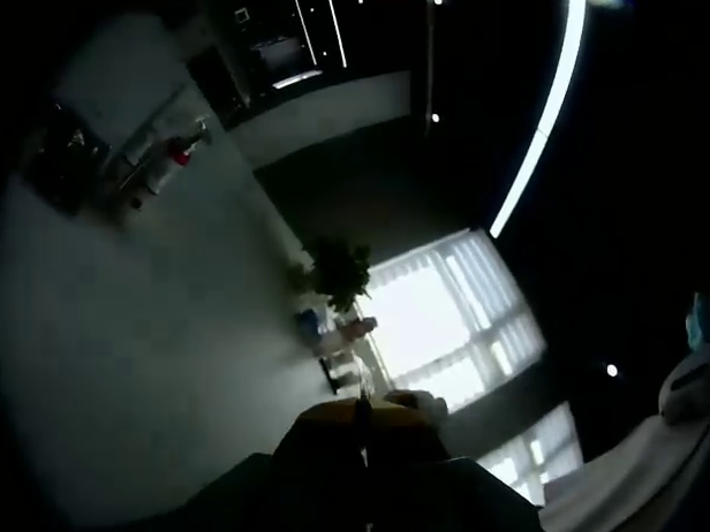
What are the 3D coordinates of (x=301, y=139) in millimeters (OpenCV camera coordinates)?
(-628, -1478, 2528)

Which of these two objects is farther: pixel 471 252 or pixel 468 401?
pixel 471 252

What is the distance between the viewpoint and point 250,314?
1.747 ft

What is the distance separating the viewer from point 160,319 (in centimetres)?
24.7

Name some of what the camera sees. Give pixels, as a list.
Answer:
- white bench (135, 334)

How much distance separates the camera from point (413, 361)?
2.191m

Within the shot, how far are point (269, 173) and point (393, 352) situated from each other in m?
2.938

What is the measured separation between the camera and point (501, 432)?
172.2cm

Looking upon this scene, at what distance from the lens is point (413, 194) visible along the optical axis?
2.908 meters

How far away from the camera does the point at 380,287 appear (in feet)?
8.277

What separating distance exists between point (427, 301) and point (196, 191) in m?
2.307

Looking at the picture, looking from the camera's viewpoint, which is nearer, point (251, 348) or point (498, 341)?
point (251, 348)

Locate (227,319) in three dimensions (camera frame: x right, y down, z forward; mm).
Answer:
(-251, 100, 425)

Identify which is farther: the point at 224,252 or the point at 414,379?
the point at 414,379

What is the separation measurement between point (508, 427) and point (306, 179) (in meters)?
3.880

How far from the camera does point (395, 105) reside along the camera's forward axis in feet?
8.151

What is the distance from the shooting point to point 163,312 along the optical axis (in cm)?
25.7

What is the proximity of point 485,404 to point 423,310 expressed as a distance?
3.959 ft
